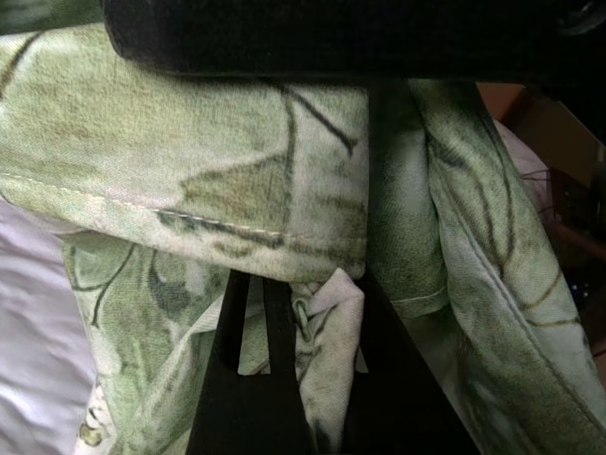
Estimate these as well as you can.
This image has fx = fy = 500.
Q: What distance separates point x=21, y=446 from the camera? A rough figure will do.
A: 35 centimetres.
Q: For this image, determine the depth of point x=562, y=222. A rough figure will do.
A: 97 centimetres.
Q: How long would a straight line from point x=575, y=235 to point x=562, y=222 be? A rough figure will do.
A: 4 centimetres.
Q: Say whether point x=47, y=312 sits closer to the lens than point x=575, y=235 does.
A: Yes.
